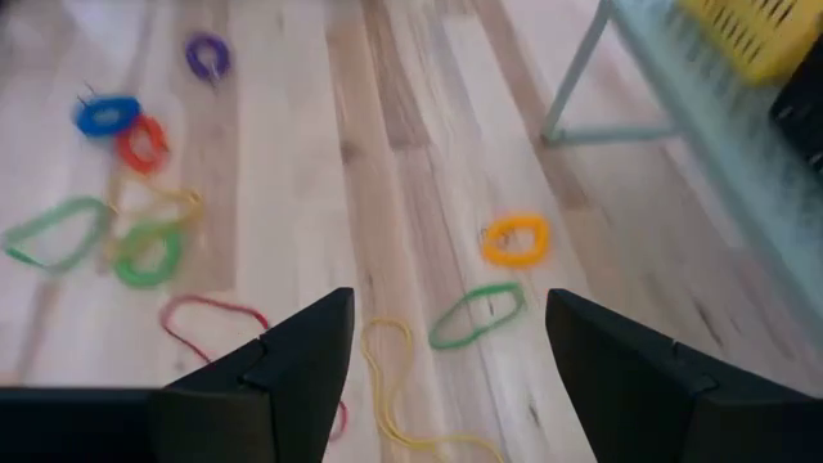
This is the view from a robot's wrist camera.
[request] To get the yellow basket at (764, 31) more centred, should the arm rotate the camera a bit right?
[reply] yes
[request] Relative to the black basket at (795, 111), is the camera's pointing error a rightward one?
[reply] no
